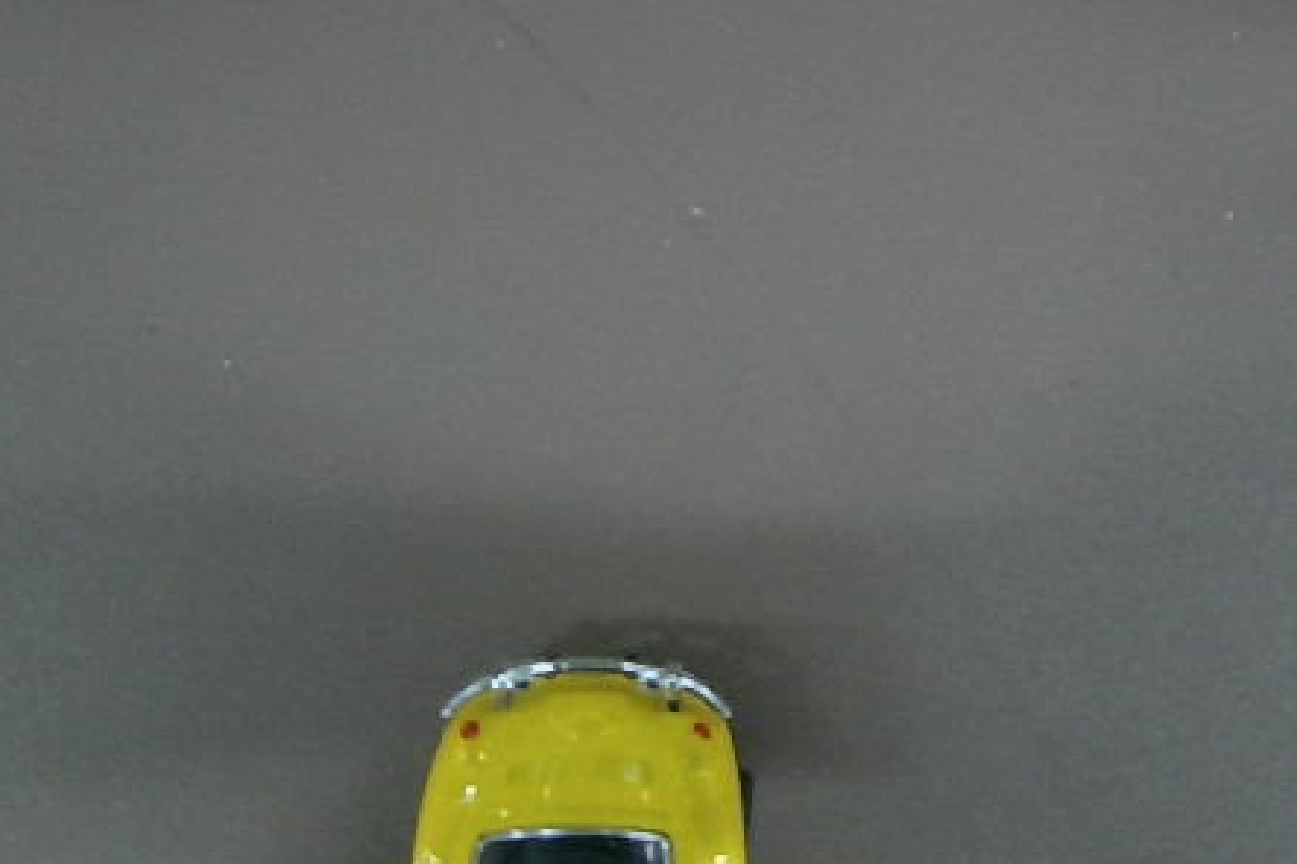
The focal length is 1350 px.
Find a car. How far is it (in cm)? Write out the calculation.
Position in the image: (584, 809)
Edge pixels: (420, 812), (748, 812)
Span in the image = 748 − 420 = 328 px
Physical span ≈ 4.6 cm
Distance from the camera = focal length × physical span ÷ span in the image = 1350 × 4.6 ÷ 328 = 18.9 cm
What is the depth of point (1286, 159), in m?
0.22
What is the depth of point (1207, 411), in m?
0.22
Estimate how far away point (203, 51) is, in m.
0.22
